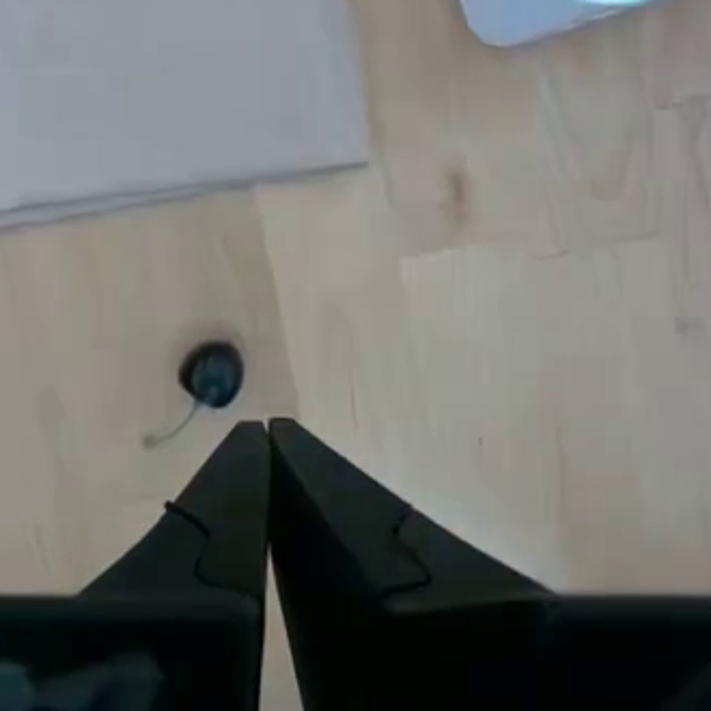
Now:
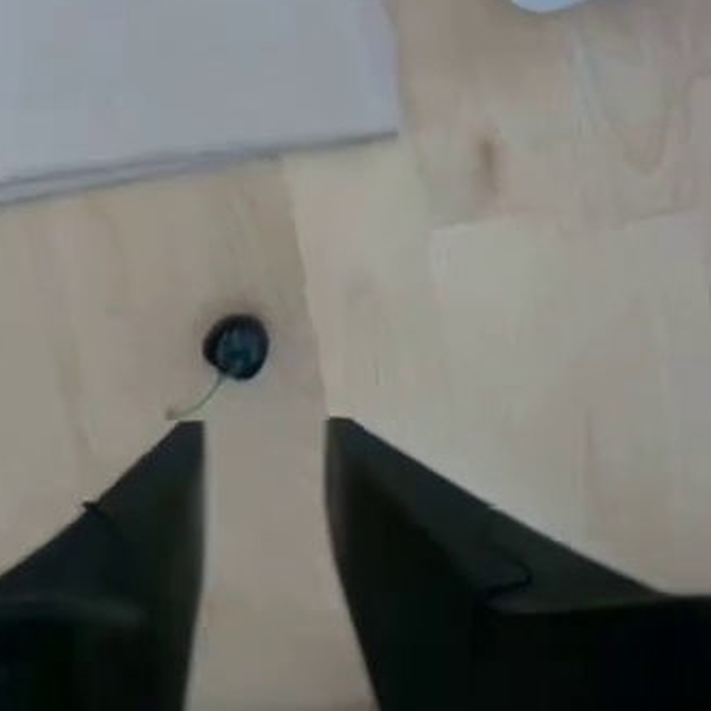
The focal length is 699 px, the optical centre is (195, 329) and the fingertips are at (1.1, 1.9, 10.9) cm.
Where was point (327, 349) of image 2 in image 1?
[301, 376]
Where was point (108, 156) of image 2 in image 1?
[83, 188]
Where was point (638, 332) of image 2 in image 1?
[605, 358]
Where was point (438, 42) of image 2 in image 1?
[405, 73]
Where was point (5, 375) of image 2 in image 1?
out of view
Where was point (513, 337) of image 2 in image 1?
[484, 362]
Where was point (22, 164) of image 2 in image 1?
out of view
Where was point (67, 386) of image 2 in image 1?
[46, 414]
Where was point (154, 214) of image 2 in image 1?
[129, 243]
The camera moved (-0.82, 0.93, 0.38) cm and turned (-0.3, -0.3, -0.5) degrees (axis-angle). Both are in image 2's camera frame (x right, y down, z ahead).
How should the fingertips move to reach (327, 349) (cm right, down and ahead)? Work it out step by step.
Match in image 1: (301, 376)
Lens distortion: small
With the camera's turn undone = (301, 376) rotated by (0.3, 0.3, 0.5) degrees = (304, 373)
Disparity in y = 373 - 349 = 24 px
Pixels from centre = 373 - 329 = 44 px
Depth = (focal length · move down - pixels from centre · move ahead) / disparity = (699 · 0.93 - 44 · 0.38) / 24 = (650.07 - 16.72) / 24 = 633.35 / 24 = 26.4 cm
Right of the camera = (x - centre x) · depth / focal length = (327 - 195) · 26.4 / 699 = 5.0 cm
Down from the camera = (y - centre y) · depth / focal length = (349 - 329) · 26.4 / 699 = 0.8 cm
From the fingertips = (right, down, depth) - fingertips = (5.0, 0.8, 26.4) - (1.1, 1.9, 10.9) = (3.9, -1.1, 15.5) cm
Is that point where the fingertips would close? no
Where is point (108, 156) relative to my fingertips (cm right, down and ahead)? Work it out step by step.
Match in image 1: (83, 188)
Lens distortion: small
With the camera's turn undone = (83, 188) rotated by (0.3, 0.3, 0.5) degrees = (88, 183)
Disparity in y = 183 - 156 = 27 px
Pixels from centre = 183 - 329 = -146 px
Depth = (focal length · move down - pixels from centre · move ahead) / disparity = (699 · 0.93 - (-146) · 0.38) / 27 = (650.07 - (-55.48)) / 27 = 705.55 / 27 = 26.1 cm
Right of the camera = (x - centre x) · depth / focal length = (108 - 195) · 26.1 / 699 = -3.2 cm
Down from the camera = (y - centre y) · depth / focal length = (156 - 329) · 26.1 / 699 = -6.5 cm
From the fingertips = (right, down, depth) - fingertips = (-3.2, -6.5, 26.1) - (1.1, 1.9, 10.9) = (-4.3, -8.4, 15.2) cm
Is that point where the fingertips would close? no
